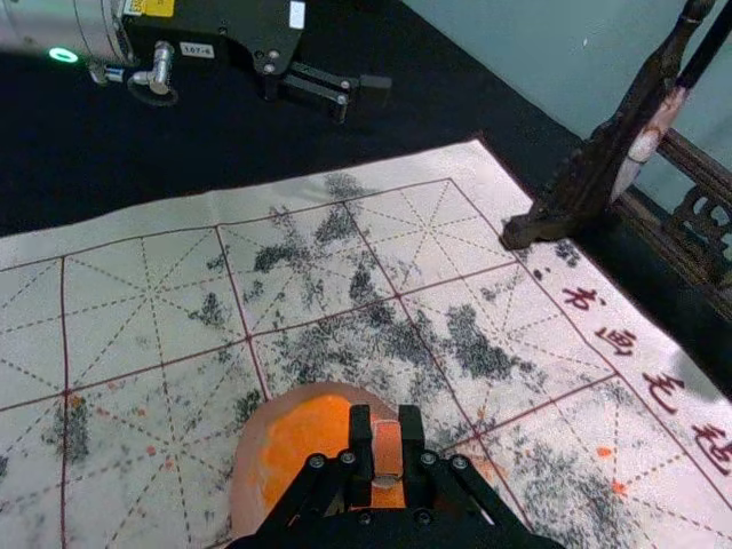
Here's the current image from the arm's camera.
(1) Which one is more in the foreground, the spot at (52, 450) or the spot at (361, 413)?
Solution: the spot at (361, 413)
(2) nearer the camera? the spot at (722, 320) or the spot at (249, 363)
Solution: the spot at (249, 363)
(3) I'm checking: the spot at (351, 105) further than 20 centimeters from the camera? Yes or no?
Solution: yes
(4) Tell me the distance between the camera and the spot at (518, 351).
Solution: 27.5 centimeters
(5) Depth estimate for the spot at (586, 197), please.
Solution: 30.8 centimeters
